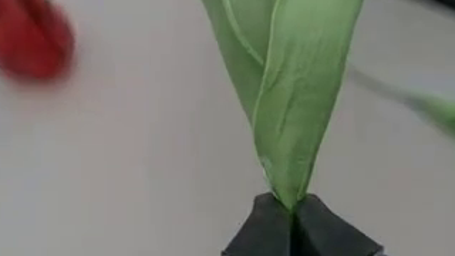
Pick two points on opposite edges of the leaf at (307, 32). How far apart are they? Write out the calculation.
Real span: about 1.8 cm
Endpoints: (271, 21), (348, 46)
Span in pixels = sqrt((348 - 271)^2 + (46 - 21)^2) = 81 px
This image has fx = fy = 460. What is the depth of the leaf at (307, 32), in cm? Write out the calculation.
Depth = focal length * real span / span in pixels = 460 * 1.8 / 81 = 10.2 cm
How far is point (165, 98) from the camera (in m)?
0.397
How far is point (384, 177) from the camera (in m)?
0.407
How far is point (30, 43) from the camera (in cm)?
35.0
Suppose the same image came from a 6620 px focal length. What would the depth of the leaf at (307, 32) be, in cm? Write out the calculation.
Depth = focal length * real span / span in pixels = 6620 * 1.8 / 81 = 147.1 cm
